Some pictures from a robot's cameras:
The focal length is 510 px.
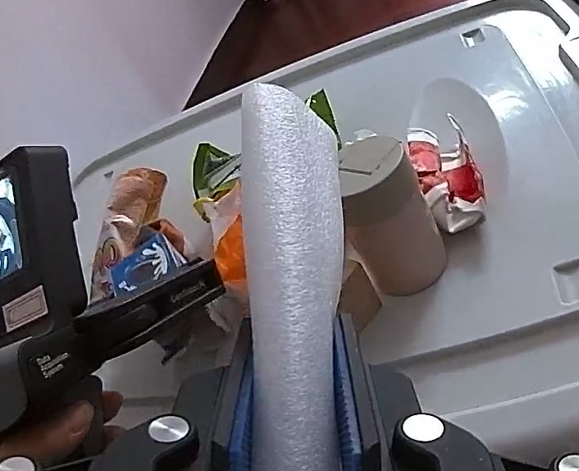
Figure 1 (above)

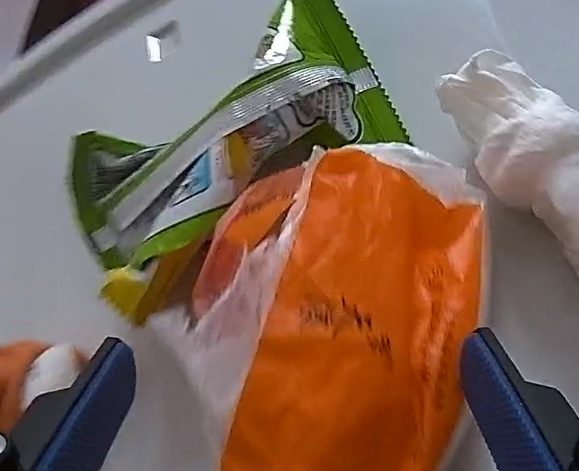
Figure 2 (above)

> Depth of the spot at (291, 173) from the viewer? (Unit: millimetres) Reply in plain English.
It's roughly 140 mm from the lens.
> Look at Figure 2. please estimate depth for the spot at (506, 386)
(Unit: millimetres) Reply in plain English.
Looks like 88 mm.
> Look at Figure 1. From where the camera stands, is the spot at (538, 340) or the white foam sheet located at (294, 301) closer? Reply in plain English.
The white foam sheet located at (294, 301) is the nearer one.
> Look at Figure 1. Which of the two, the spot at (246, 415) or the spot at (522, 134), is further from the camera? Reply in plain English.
The spot at (522, 134) lies farther out.
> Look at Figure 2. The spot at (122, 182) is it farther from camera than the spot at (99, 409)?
Yes.
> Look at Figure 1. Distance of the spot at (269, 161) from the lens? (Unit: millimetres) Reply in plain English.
116 mm, roughly.
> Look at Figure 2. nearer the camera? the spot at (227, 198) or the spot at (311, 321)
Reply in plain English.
The closer one is the spot at (311, 321).
